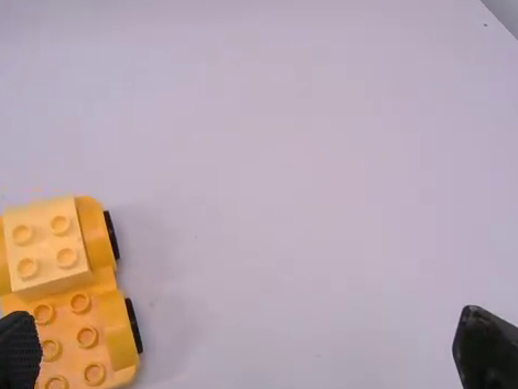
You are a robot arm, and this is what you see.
How far forward must the end effector still travel before its fingertips come level with the pale yellow block at x=46, y=244 (cm)? Number only.
8.8
Left or right: which way must the jaws travel to line up with the pale yellow block at x=46, y=244?
left
